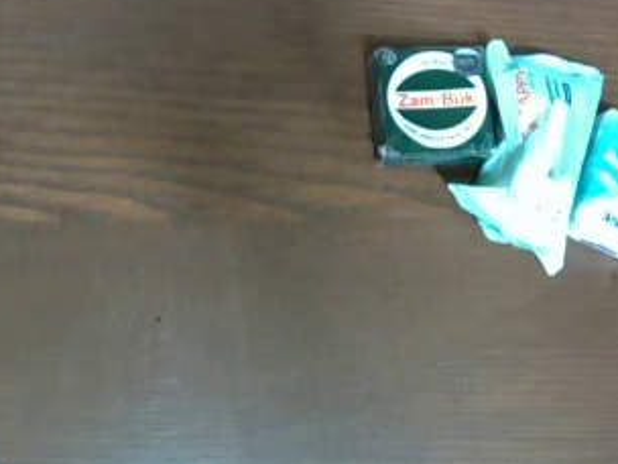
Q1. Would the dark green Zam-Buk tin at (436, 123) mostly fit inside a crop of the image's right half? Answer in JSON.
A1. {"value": "yes"}

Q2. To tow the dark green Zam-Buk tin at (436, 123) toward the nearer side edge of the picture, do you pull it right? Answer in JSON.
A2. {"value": "yes"}

